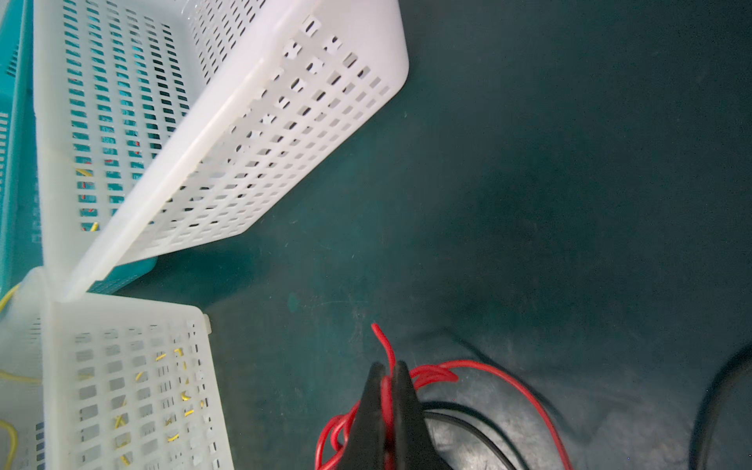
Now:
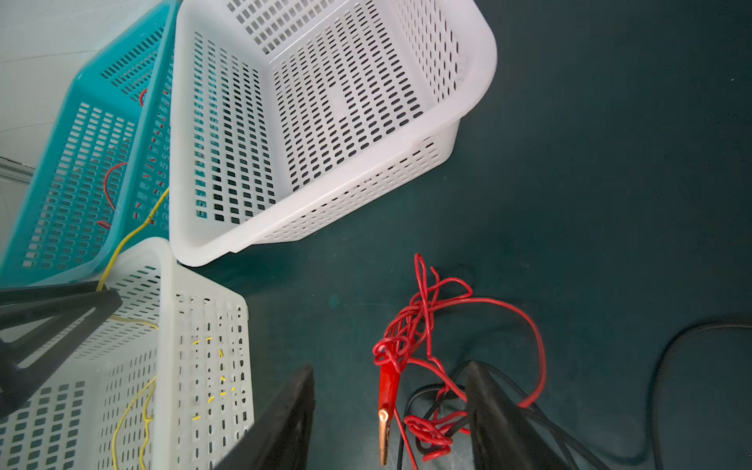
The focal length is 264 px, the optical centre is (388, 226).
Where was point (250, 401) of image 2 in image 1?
[221, 427]
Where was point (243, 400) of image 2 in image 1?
[212, 428]
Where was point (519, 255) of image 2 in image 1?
[519, 210]
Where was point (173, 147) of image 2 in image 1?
[36, 143]
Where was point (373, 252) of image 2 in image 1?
[328, 234]
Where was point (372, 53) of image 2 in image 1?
out of view
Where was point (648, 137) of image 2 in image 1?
out of view
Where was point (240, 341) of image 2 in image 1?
[198, 362]
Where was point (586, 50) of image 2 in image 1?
out of view
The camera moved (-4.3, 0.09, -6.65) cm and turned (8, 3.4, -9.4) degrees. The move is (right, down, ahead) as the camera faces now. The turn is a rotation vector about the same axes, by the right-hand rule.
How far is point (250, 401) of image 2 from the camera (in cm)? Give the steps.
In image 1: (221, 427)
Lens distortion: small, but non-square pixels can throw off triangulation
Depth ≈ 25.3 cm
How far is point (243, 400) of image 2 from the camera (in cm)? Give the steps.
In image 1: (212, 428)
Lens distortion: small, but non-square pixels can throw off triangulation
Depth ≈ 24.7 cm
